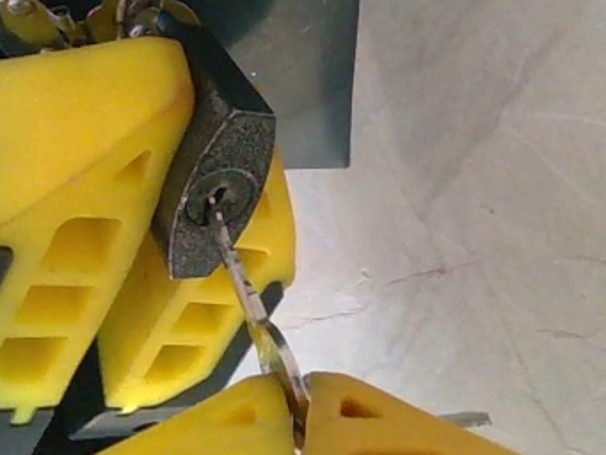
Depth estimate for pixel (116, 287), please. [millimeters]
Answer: 117 millimeters
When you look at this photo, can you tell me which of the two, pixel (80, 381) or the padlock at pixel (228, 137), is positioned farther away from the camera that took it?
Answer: Pixel (80, 381)
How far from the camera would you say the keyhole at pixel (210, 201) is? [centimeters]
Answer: 10.9 centimeters
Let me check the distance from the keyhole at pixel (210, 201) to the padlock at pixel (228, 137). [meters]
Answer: 0.012 meters
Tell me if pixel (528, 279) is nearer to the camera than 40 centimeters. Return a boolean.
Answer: True
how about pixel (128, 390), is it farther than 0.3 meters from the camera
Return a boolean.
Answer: False
